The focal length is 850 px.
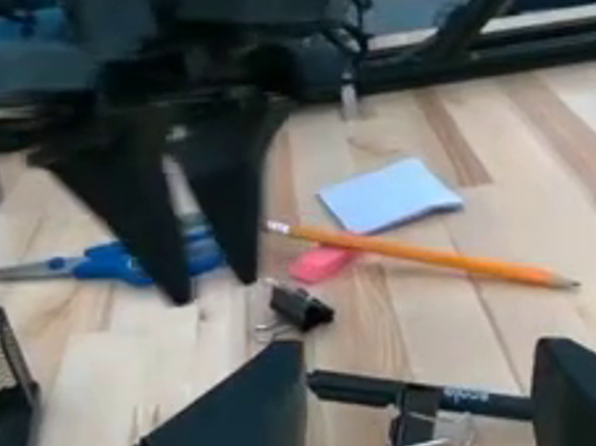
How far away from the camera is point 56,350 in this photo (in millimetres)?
461

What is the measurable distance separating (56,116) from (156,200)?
0.05 m

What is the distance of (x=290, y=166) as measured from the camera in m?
0.63

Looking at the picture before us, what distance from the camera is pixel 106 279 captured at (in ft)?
1.71

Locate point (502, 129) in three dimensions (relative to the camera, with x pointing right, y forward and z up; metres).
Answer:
(0.156, 0.637, 0.070)

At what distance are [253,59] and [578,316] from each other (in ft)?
0.67

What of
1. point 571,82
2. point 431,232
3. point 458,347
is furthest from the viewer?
point 571,82

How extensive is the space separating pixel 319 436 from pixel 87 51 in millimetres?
185

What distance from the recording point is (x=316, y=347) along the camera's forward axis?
1.395ft

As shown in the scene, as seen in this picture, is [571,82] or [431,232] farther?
[571,82]

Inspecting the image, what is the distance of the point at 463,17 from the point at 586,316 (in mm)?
399

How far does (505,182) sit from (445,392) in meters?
0.25

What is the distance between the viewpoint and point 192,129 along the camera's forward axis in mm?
374

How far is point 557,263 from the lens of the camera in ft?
1.50

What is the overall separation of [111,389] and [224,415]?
35.5 cm

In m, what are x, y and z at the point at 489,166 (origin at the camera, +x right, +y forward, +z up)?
(0.133, 0.583, 0.039)

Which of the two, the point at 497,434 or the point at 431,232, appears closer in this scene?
the point at 497,434

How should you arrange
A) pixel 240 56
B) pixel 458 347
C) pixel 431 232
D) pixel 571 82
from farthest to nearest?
pixel 571 82 → pixel 431 232 → pixel 458 347 → pixel 240 56

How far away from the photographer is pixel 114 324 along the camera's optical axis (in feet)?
1.55

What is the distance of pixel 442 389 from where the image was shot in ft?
1.13

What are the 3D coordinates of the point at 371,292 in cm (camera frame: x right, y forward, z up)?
(4.1, 46.3, -3.8)

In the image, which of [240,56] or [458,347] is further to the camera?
[458,347]

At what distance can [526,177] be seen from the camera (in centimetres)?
56.2
